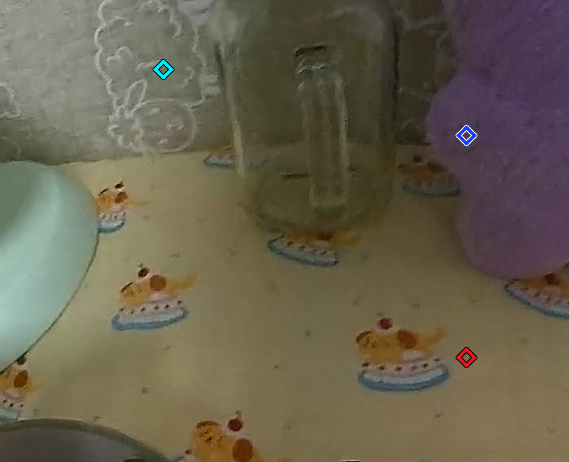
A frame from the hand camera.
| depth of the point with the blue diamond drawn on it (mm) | 200 |
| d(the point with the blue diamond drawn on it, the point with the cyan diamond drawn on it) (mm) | 174 |
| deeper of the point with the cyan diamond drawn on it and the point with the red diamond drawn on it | point with the cyan diamond drawn on it |
